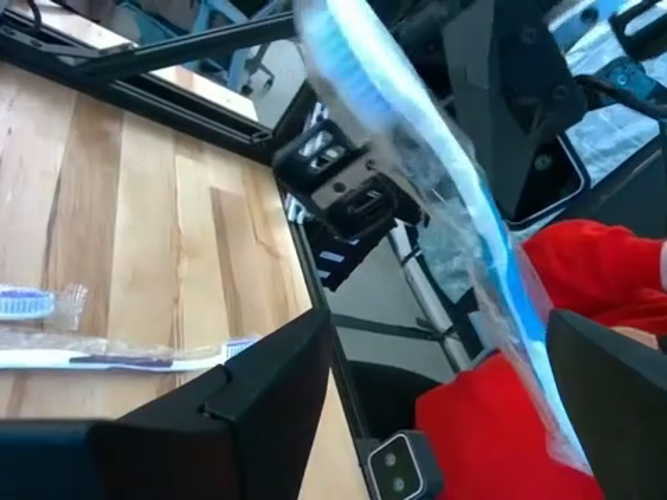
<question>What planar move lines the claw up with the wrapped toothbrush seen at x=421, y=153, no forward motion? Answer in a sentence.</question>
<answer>Before approaching the wrapped toothbrush seen at x=421, y=153, the arm must first move 0 centimetres left and 4 centimetres up.</answer>
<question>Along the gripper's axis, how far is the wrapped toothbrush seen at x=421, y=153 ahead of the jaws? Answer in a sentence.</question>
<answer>Counting only the direction the gripper points, the wrapped toothbrush seen at x=421, y=153 is ahead of the jaw tips by 2 centimetres.</answer>
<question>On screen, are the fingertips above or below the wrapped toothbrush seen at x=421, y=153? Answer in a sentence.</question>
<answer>In the photo, the fingertips are below the wrapped toothbrush seen at x=421, y=153.</answer>
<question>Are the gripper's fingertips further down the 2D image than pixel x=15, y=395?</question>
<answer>No.</answer>
